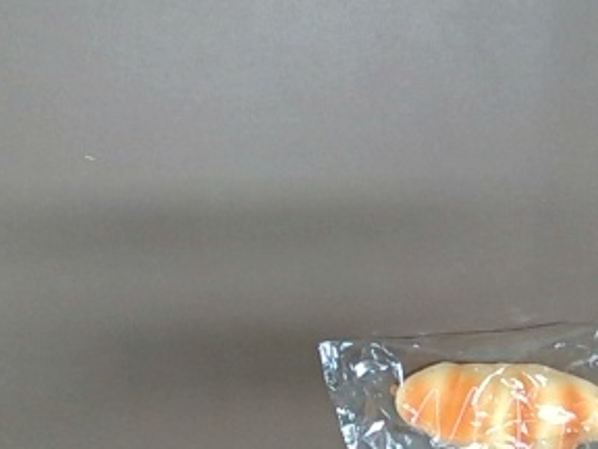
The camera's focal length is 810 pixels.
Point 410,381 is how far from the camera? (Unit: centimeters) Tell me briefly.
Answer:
Depth: 49cm.
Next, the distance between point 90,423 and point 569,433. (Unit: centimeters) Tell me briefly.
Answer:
It comes to 29cm.
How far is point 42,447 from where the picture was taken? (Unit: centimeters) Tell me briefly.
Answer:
Around 50cm.
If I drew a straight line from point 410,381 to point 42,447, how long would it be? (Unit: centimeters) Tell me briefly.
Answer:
Best guess: 23cm.
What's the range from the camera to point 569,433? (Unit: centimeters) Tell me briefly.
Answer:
The camera is 48cm from point 569,433.
